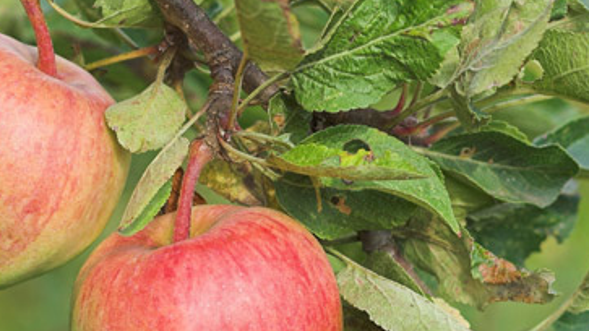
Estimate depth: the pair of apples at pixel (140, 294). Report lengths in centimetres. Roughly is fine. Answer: 39
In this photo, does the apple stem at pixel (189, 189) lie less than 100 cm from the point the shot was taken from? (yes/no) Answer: Yes
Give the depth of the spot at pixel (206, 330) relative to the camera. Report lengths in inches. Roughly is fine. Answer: 15
